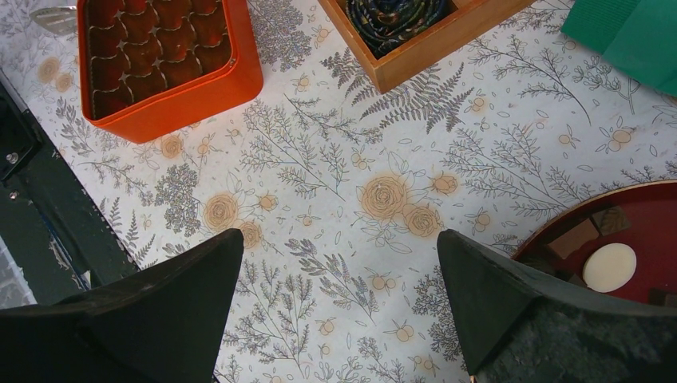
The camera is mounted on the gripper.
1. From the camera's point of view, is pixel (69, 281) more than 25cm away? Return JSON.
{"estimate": true}
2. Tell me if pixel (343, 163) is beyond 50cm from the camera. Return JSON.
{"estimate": false}
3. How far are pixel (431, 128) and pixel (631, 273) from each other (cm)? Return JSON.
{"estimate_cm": 18.9}
